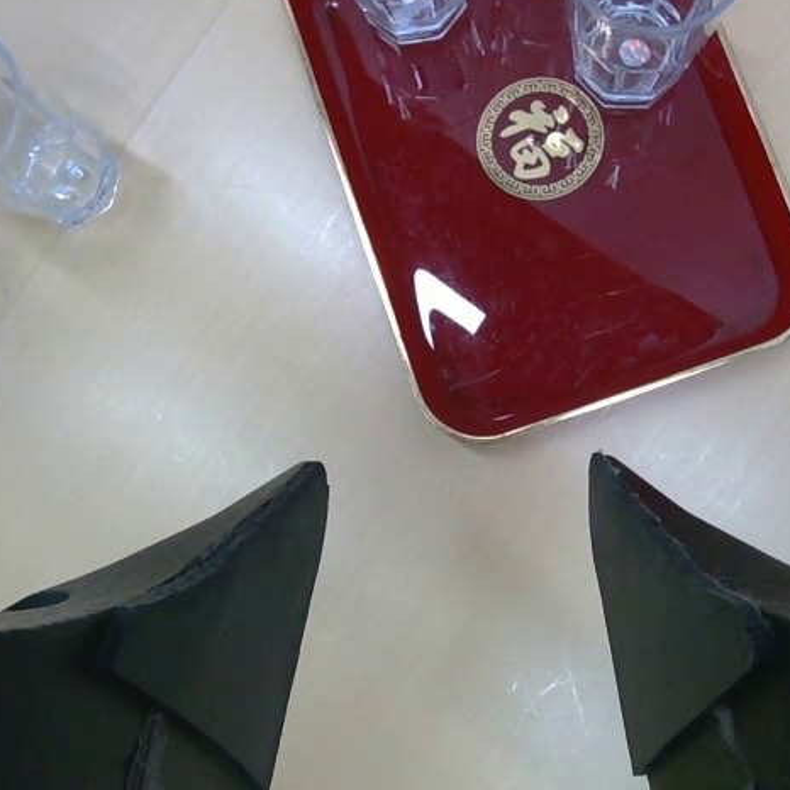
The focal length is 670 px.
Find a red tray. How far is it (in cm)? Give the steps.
Location: (643, 256)
Edge pixels: (358, 220), (742, 92)
Size in the image = √((742 − 358)² + (220 − 92)²) = 405 px
True size ≈ 16.7 cm
Depth = focal length × true size / size in the image = 670 × 16.7 / 405 = 27.6 cm
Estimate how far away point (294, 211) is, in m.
0.30
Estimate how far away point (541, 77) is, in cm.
29.3
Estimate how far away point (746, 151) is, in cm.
27.5
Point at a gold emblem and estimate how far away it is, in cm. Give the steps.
Location: (541, 127)
Edge pixels: (477, 139), (604, 139)
Size in the image = 604 − 477 = 127 px
True size ≈ 5.5 cm
Depth = focal length × true size / size in the image = 670 × 5.5 / 127 = 29.0 cm
